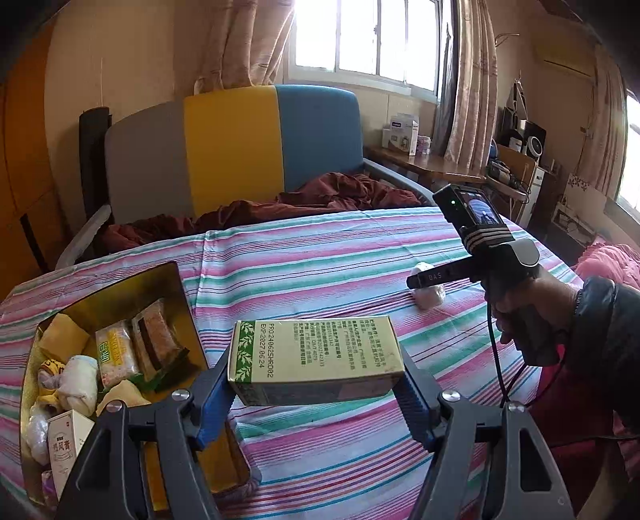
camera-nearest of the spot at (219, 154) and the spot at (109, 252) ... The spot at (109, 252)
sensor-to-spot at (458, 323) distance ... 28.9cm
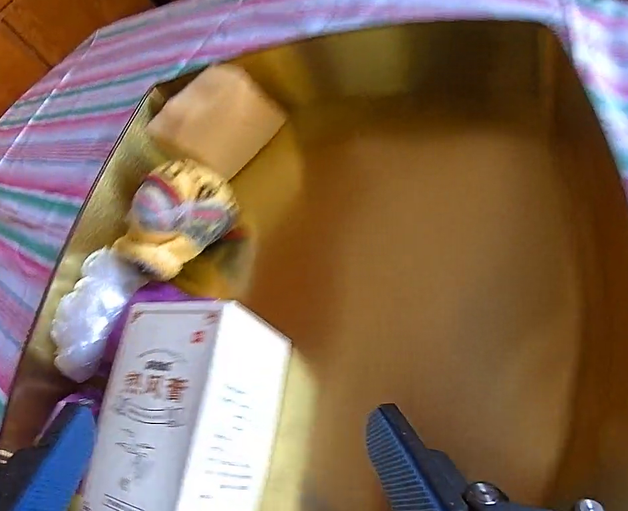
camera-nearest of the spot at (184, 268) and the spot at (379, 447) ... The spot at (379, 447)
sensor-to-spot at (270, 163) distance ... 25.6cm
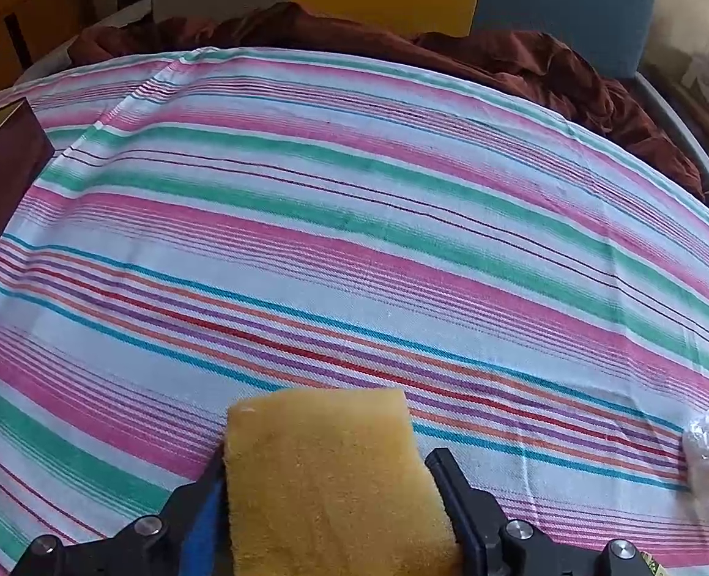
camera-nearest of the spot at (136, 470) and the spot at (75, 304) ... The spot at (136, 470)
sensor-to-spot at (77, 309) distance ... 13.1cm
